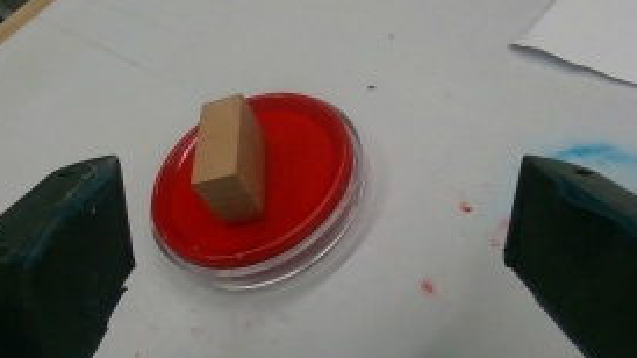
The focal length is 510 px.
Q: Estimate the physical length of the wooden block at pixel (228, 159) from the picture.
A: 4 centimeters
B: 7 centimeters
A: A
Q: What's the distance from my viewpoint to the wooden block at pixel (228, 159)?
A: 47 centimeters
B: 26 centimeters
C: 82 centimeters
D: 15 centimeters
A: D
